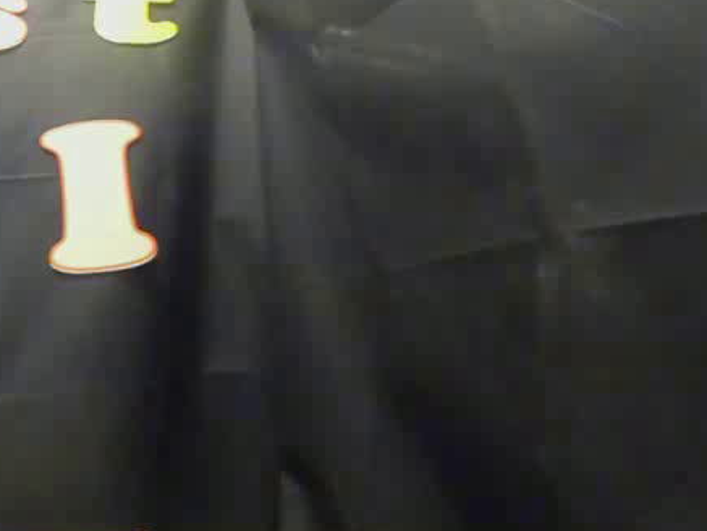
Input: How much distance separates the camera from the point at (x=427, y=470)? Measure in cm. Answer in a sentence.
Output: The distance between the lens and the point at (x=427, y=470) is 56.2 centimeters.
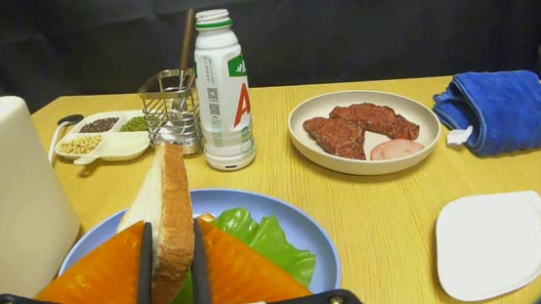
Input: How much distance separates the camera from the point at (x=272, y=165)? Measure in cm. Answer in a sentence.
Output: The distance between the lens and the point at (x=272, y=165) is 38.0 centimeters.
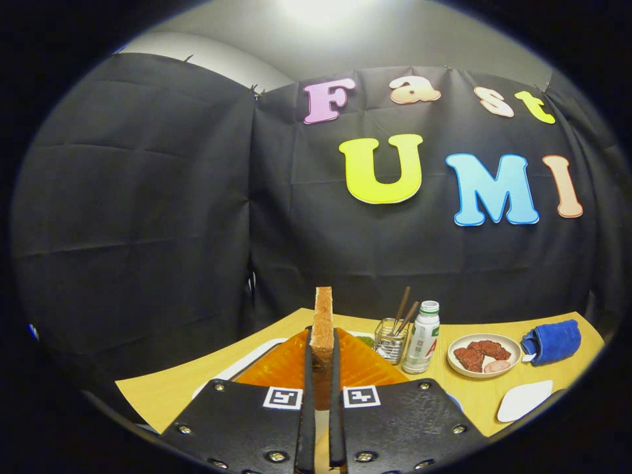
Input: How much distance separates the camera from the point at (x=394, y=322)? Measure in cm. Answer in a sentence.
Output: The distance between the lens and the point at (x=394, y=322) is 46.1 centimeters.
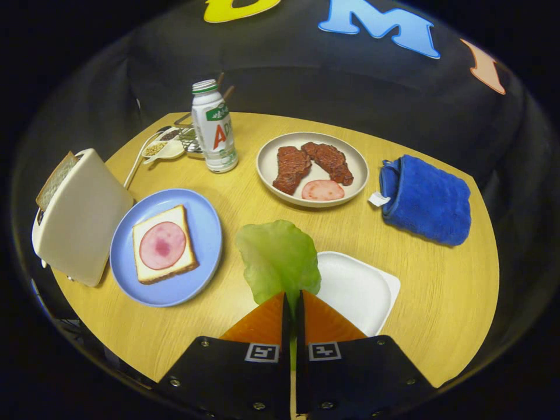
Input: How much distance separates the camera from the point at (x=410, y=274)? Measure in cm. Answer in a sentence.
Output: The distance between the lens and the point at (x=410, y=274) is 21.4 centimeters.
